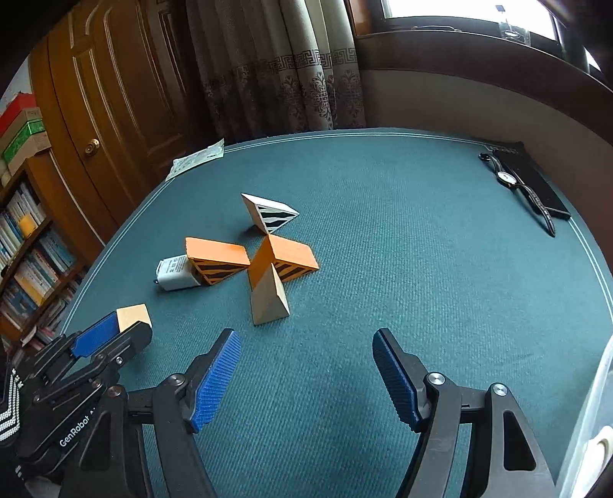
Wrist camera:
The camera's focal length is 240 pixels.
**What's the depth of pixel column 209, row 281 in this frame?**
19.9 cm.

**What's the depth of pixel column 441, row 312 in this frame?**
14.5 cm.

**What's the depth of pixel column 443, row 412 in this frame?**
5.5 cm.

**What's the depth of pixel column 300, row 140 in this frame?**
39.2 cm.

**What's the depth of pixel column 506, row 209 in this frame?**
19.1 cm.

